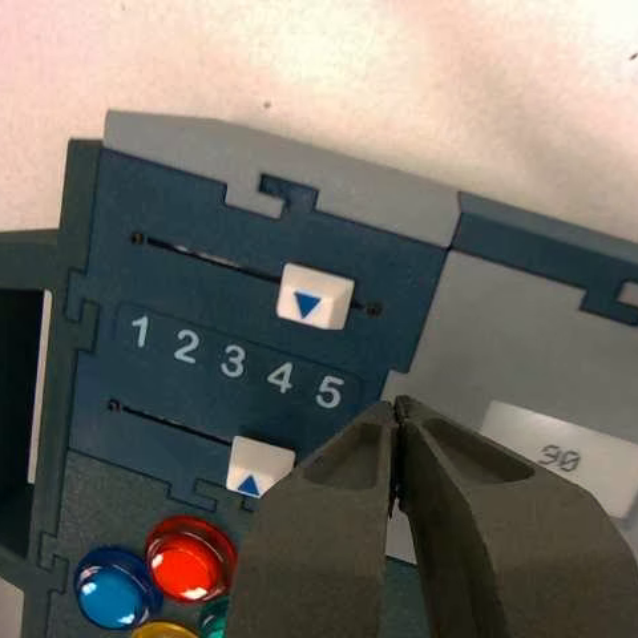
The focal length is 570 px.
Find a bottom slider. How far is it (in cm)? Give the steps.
Location: (259, 468)
Endpoints: (252, 495), (265, 443)
Size in pixels = √((265 - 252)² + (495 - 443)²) = 54 px
True size ≈ 1.5 cm
Depth = focal length · true size / size in pixels = 570 · 1.5 / 54 = 15.8 cm
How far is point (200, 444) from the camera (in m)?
0.18
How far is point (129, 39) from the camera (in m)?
0.23
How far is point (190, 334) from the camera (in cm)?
16.7
